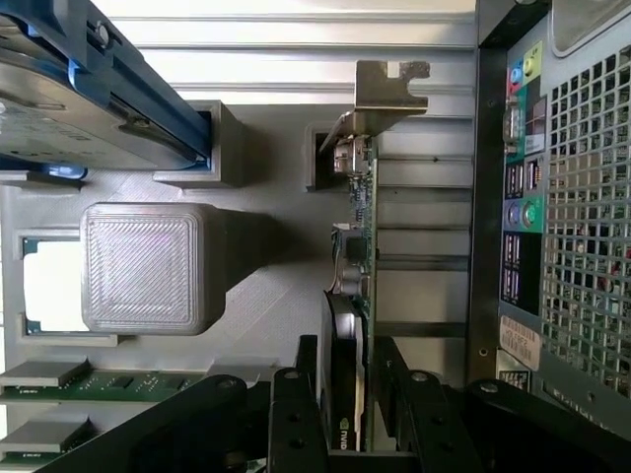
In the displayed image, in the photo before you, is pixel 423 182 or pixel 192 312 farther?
pixel 423 182

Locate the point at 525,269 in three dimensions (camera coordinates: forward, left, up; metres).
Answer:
(0.181, -0.099, -0.013)

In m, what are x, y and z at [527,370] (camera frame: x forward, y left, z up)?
(0.180, -0.100, -0.061)

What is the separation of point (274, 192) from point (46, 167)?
0.120 metres

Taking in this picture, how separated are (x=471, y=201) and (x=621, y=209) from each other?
10.1cm

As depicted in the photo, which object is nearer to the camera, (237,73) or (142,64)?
(142,64)

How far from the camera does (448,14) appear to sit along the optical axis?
0.217 metres

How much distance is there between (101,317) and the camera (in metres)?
0.080

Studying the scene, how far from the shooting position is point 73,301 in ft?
0.693

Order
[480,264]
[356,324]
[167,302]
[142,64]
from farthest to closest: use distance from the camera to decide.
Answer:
[480,264] → [356,324] → [142,64] → [167,302]

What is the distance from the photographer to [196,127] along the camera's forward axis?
168 millimetres

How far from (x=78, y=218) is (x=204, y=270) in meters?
0.180

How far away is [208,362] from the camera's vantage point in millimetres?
223

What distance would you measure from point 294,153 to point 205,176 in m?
0.055

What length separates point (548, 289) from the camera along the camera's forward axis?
0.162 meters

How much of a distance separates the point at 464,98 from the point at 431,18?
0.049 metres

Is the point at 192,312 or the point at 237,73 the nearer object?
the point at 192,312

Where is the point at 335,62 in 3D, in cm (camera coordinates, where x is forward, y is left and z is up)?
(21.9, -1.2, 10.1)

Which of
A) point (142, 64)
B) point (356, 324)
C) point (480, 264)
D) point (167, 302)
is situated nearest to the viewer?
point (167, 302)

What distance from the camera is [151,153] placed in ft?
0.546

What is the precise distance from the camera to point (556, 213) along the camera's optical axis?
15.7 cm

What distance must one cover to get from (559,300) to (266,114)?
16.8cm

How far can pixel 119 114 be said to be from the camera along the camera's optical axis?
11.7 centimetres
